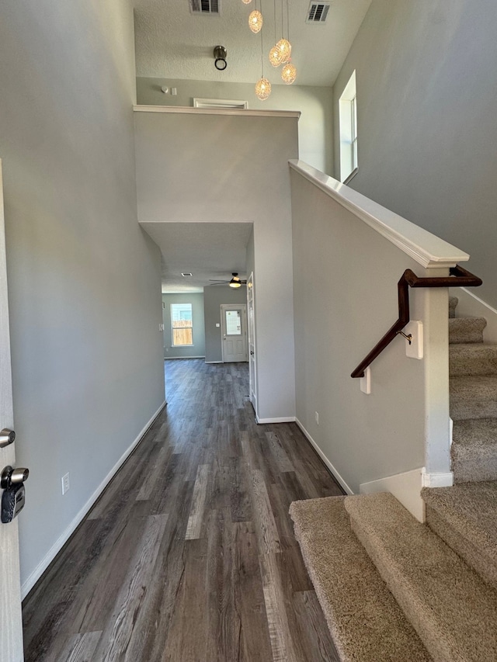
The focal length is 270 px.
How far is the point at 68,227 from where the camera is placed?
1836 millimetres

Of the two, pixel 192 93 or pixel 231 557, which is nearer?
pixel 231 557

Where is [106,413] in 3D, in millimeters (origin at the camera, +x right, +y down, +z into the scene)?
(-1212, 704, 2348)

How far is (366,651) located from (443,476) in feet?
2.37

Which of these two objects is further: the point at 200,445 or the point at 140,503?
the point at 200,445

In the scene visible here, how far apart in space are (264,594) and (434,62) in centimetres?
432

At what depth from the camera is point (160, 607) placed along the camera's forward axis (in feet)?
4.25

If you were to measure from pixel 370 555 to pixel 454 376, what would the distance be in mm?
1207

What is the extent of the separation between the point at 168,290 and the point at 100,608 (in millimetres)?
9568

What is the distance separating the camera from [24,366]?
1389 millimetres

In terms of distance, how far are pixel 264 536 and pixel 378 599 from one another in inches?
29.0

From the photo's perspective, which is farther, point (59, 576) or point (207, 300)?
point (207, 300)

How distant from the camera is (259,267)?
11.4 feet

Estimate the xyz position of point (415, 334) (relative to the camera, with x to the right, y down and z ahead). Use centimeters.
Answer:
(77, 2, 126)

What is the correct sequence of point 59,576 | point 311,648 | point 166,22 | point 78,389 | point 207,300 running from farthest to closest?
point 207,300 > point 166,22 > point 78,389 > point 59,576 > point 311,648

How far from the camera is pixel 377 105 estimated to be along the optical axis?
361 centimetres

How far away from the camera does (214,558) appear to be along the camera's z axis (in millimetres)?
1559

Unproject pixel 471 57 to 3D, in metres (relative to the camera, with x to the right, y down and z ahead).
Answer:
(1.73, -2.13, 2.13)

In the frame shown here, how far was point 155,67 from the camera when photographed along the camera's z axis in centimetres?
461

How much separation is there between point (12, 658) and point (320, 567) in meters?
1.16

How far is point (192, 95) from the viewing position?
4.99 m

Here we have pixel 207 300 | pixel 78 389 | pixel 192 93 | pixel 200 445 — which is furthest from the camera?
pixel 207 300

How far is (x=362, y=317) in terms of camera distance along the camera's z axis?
176 centimetres
